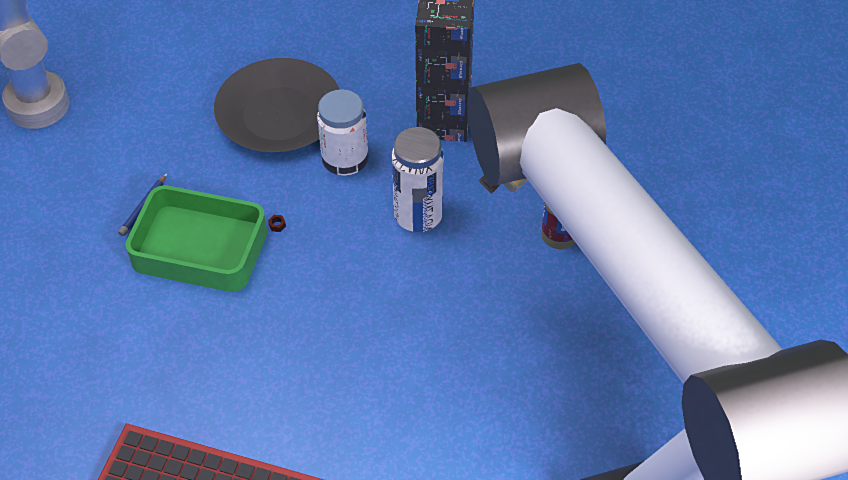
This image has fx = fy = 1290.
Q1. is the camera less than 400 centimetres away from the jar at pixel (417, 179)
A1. yes

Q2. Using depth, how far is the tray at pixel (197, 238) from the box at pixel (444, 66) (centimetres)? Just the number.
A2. 37

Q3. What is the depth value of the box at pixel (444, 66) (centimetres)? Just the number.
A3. 160

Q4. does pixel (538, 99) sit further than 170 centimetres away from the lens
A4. no

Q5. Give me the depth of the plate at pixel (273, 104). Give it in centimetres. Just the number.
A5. 174

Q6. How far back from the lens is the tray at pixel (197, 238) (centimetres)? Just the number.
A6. 161

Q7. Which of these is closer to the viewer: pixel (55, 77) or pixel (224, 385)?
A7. pixel (224, 385)

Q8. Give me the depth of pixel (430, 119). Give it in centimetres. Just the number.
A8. 168

